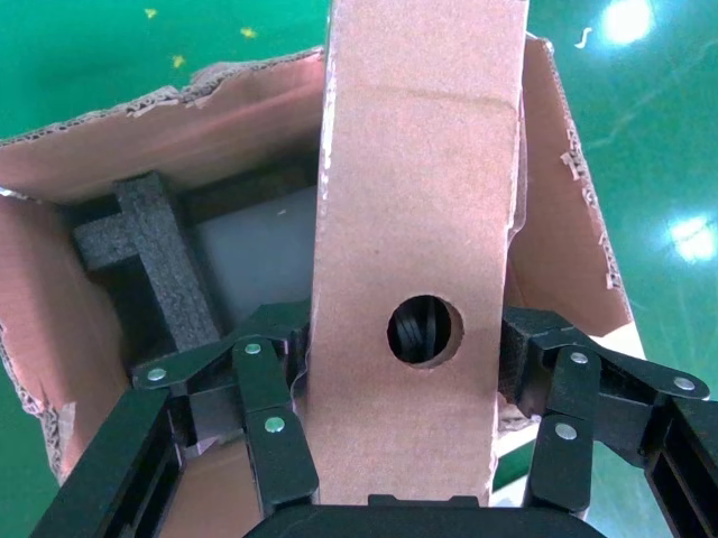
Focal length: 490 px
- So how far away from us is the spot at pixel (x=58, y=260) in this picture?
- That's 39.3 centimeters.
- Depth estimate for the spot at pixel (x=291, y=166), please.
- 56.7 centimeters, roughly.
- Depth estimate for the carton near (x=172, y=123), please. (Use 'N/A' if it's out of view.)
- It's about 33.7 centimeters away.
